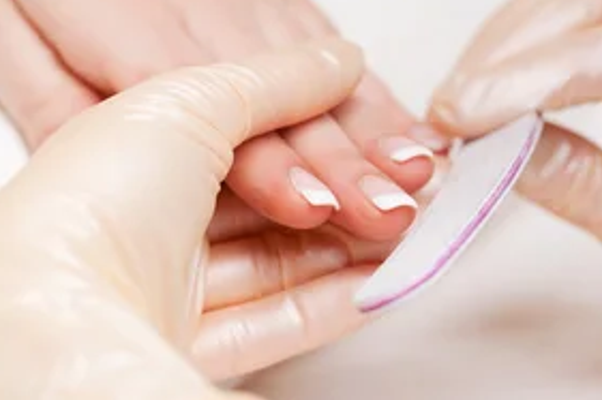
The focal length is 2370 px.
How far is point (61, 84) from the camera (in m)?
0.760
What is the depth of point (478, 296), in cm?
84.0
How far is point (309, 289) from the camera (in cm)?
72.0
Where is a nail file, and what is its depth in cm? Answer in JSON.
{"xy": [453, 214], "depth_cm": 67.7}
